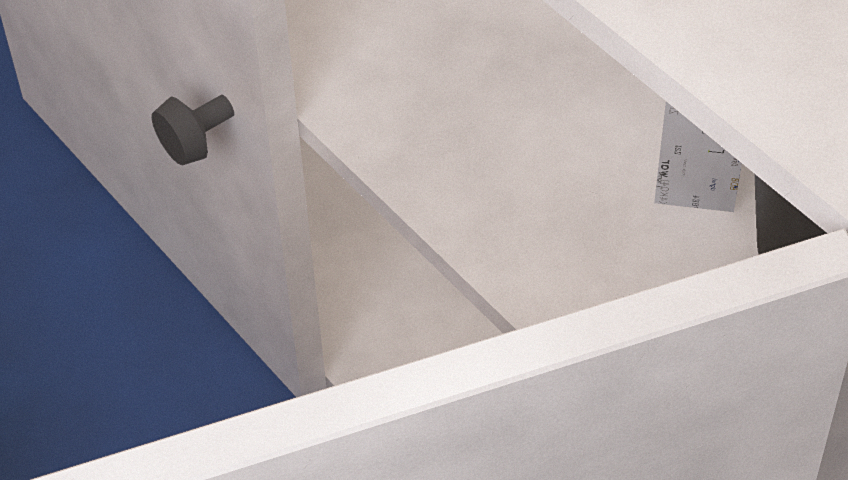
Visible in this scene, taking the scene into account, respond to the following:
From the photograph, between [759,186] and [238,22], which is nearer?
[759,186]

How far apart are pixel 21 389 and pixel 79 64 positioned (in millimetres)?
155

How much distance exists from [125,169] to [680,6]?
1.464ft

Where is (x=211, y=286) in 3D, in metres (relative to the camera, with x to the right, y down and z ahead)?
(-0.101, 0.022, 0.886)

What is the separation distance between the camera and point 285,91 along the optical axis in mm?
711

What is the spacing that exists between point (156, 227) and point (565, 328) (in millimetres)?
495

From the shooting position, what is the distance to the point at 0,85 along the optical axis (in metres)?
1.001

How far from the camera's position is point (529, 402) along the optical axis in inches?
17.53

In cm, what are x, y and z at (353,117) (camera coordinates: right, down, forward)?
(-2.8, -4.8, 72.8)

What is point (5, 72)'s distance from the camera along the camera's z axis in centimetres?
100.7

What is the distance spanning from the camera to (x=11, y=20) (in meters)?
0.932

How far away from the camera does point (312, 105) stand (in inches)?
28.86

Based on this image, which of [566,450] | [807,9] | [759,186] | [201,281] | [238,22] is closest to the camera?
[566,450]

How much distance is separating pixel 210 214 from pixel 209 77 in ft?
0.342

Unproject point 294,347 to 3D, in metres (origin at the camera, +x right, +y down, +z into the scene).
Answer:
(-0.058, 0.048, 0.830)

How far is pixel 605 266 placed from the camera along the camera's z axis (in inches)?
26.73

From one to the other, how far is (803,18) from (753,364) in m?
0.102

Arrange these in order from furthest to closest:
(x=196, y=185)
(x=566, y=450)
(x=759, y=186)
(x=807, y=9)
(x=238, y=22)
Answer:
(x=196, y=185) → (x=238, y=22) → (x=759, y=186) → (x=807, y=9) → (x=566, y=450)

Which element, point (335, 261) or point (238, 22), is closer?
point (238, 22)

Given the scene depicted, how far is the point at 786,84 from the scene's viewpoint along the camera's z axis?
19.44 inches

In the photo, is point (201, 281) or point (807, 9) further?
point (201, 281)

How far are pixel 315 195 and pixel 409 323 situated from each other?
0.094m

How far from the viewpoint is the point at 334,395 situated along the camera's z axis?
43.4 cm
